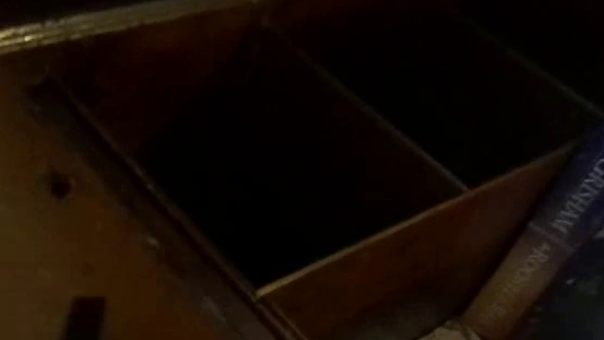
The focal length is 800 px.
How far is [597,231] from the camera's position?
1.350ft

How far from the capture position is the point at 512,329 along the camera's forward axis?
1.469 feet

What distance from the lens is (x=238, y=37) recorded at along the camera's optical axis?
382mm

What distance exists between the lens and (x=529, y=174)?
37.2 centimetres

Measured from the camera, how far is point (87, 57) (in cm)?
31.7

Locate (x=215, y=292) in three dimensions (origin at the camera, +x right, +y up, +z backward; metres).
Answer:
(-0.028, -0.040, -0.258)

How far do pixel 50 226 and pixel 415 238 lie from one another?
189mm

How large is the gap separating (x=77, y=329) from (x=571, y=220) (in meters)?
0.324

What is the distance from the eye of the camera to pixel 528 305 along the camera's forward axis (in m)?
0.437

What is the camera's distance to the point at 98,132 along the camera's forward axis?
29.4cm

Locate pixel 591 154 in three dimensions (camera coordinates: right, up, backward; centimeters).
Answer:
(13.1, 0.6, -39.6)

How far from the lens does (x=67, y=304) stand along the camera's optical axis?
6.12 inches

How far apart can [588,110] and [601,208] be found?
0.159 feet

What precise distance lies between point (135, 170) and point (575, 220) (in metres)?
0.228

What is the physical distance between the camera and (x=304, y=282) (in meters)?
0.277

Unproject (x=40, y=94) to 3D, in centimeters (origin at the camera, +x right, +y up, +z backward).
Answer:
(-10.1, 3.0, -30.2)
